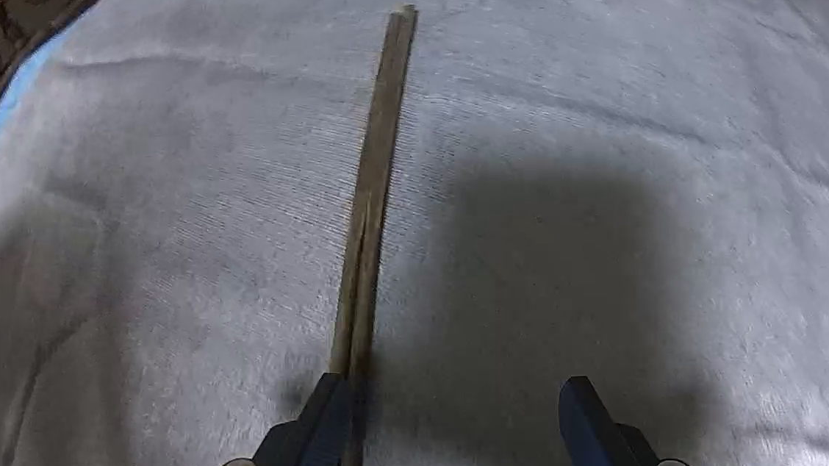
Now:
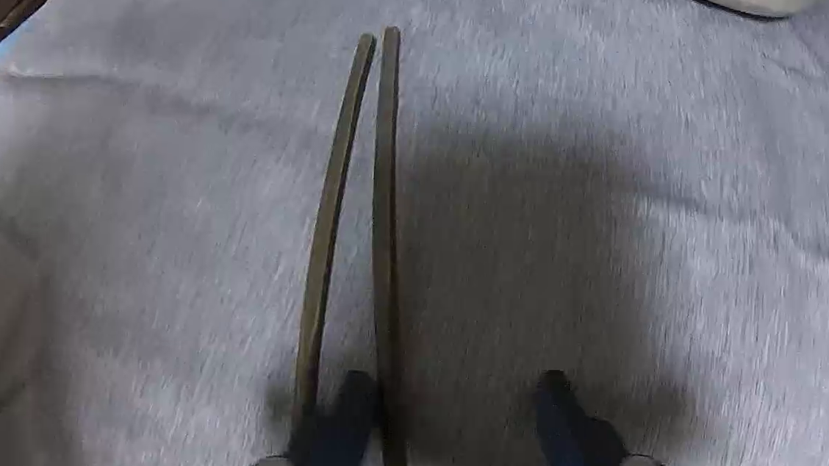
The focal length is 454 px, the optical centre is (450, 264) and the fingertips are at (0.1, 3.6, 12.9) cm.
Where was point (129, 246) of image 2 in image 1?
[195, 191]
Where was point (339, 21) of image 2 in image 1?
[383, 6]
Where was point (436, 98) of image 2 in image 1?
[471, 58]
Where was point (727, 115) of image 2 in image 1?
[723, 69]
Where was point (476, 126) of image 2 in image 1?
[504, 77]
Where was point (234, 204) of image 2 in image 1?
[297, 147]
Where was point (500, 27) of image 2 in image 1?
[521, 4]
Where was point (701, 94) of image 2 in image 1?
[699, 52]
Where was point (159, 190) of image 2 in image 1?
[223, 143]
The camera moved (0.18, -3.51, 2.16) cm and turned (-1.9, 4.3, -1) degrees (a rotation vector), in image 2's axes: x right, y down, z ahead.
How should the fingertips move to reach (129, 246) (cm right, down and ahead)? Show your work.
Same point in image 1: (195, 191)
Lens distortion: too large to triangulate
Estimated depth ≈ 14.9 cm
Right of the camera ≈ -12.9 cm
Down from the camera ≈ -0.7 cm
From the fingertips = (right, down, depth) - fingertips = (-12.9, -0.7, 14.9) - (0.1, 3.6, 12.9) = (-13.0, -4.3, 2.0) cm
Between the fingers? no
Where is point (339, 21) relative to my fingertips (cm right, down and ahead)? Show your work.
Same point in image 1: (383, 6)
Lens distortion: too large to triangulate
Estimated depth ≈ 18.5 cm
Right of the camera ≈ -5.1 cm
Down from the camera ≈ -11.3 cm
From the fingertips = (right, down, depth) - fingertips = (-5.1, -11.3, 18.5) - (0.1, 3.6, 12.9) = (-5.2, -14.9, 5.6) cm
Between the fingers? no
